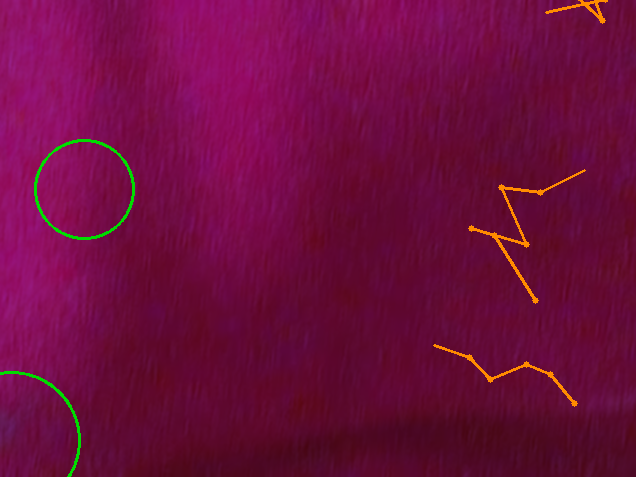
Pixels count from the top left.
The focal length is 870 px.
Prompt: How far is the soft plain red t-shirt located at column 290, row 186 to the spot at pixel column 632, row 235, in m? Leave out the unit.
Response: 0.037

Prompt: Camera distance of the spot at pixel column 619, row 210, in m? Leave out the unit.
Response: 0.093

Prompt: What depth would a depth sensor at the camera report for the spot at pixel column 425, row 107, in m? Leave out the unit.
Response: 0.091

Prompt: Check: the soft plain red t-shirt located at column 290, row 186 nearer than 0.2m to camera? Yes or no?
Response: Yes.

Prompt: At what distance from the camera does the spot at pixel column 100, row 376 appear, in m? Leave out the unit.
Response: 0.092

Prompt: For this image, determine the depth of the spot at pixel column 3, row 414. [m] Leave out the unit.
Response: 0.092

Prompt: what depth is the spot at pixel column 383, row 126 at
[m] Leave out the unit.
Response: 0.091

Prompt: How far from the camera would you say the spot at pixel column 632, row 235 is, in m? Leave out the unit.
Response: 0.094

